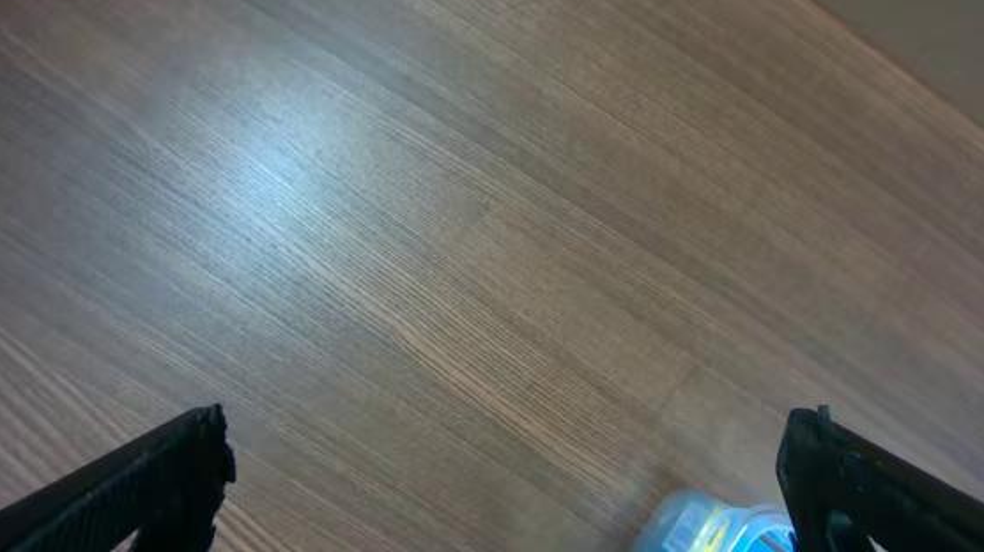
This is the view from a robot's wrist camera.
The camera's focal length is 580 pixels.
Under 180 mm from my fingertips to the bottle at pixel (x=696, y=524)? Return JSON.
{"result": false}

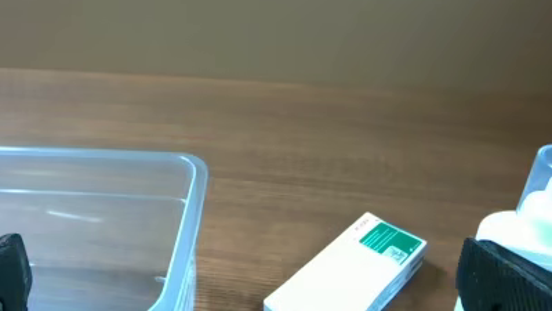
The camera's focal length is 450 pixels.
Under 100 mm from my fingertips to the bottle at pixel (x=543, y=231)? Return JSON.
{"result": false}

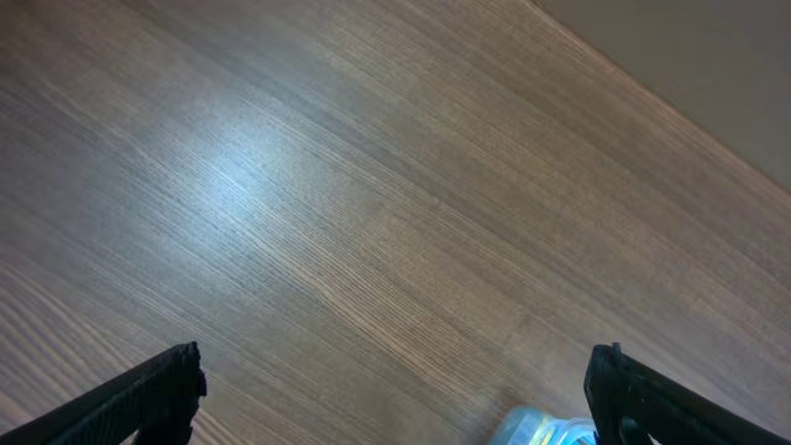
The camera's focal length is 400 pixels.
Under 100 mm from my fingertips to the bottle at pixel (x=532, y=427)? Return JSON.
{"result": false}

